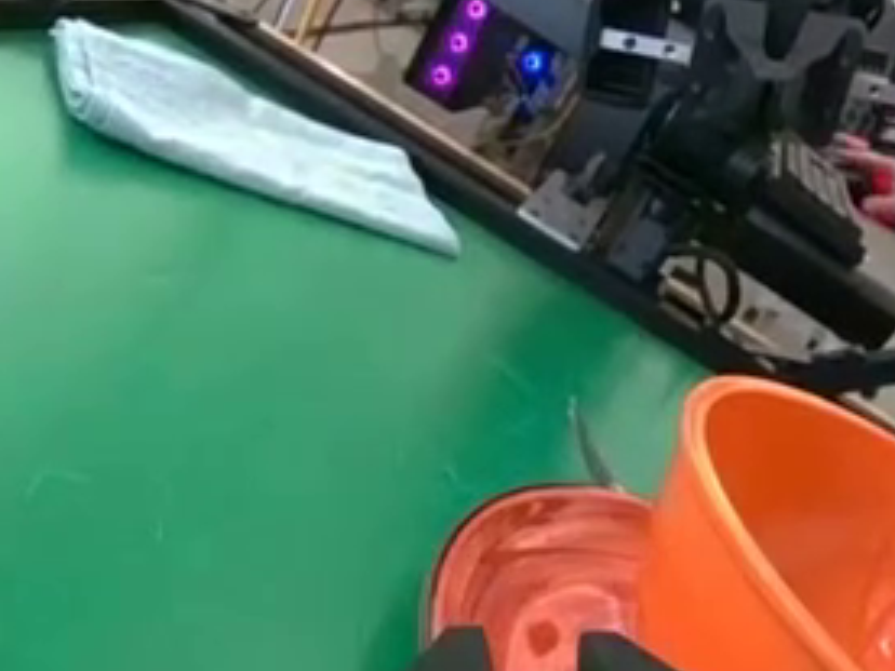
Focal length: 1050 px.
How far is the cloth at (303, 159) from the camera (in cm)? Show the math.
Physical size ≈ 21.7 cm
Opposite edges: (55, 60), (444, 215)
Size in the image = √((444 - 55)² + (215 - 60)²) = 419 px
Depth = focal length × physical size / size in the image = 1050 × 21.7 / 419 = 54.4 cm
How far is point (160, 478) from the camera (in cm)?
30.6
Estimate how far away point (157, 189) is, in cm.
46.3
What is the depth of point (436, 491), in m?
0.373
